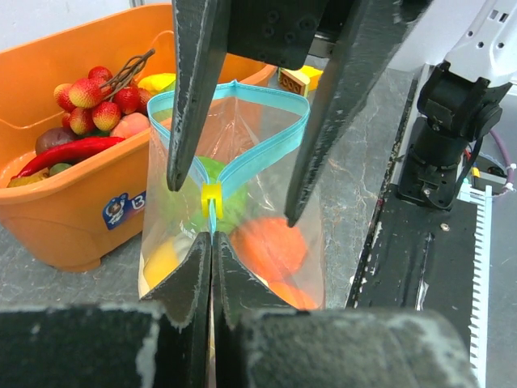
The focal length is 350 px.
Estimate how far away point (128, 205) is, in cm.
37.5
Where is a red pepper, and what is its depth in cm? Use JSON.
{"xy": [74, 151], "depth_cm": 45.2}
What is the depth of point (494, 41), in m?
0.37
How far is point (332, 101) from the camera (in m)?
0.12
